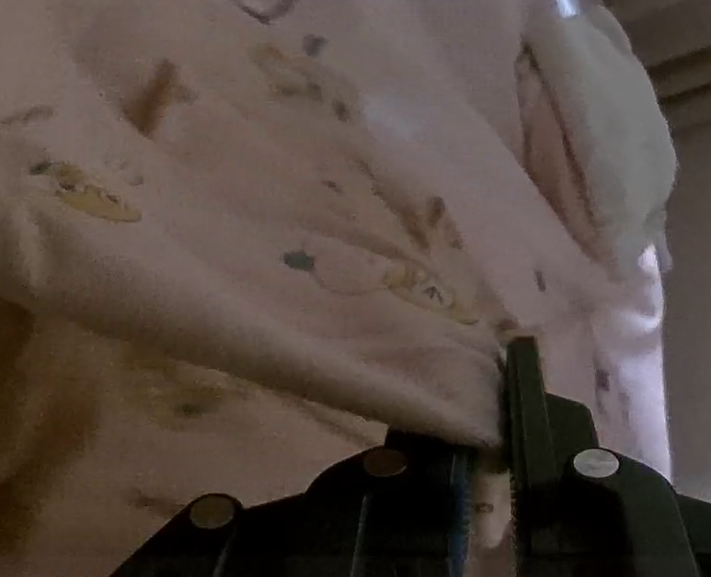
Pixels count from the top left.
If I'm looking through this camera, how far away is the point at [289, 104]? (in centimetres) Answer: 26.5 cm
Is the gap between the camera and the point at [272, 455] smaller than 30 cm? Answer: yes
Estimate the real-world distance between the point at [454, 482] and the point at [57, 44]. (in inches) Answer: 6.9 in
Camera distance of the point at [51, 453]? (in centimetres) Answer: 13.3 cm
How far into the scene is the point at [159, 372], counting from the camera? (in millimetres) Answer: 172 mm
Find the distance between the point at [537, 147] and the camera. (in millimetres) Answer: 554 mm
